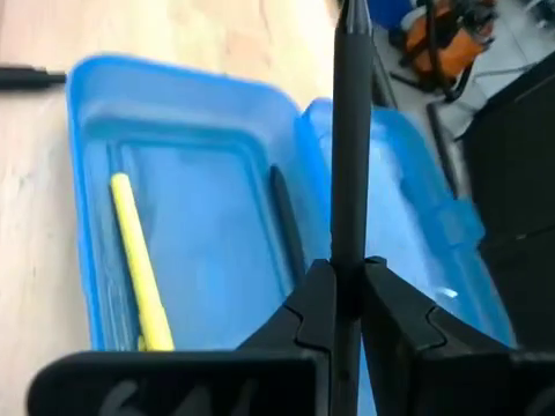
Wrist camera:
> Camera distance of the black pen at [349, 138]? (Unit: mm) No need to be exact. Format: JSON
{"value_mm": 90}
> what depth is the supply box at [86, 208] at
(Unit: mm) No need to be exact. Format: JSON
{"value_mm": 192}
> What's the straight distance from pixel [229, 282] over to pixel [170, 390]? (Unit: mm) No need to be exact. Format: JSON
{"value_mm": 185}
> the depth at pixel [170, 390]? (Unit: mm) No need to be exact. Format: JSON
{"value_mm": 37}
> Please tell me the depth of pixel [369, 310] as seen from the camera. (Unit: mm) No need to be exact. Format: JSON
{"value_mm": 83}
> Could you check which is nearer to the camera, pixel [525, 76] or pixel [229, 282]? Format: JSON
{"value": "pixel [229, 282]"}
